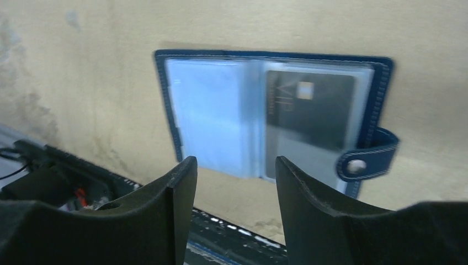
Question: Dragging the black card at x=309, y=96 to the right in the image: toward the centre or away from the centre?
Answer: away from the centre

Question: Measured horizontally, which side edge of the photo is a shorter distance from the black card at x=309, y=96: right or left?
Answer: right

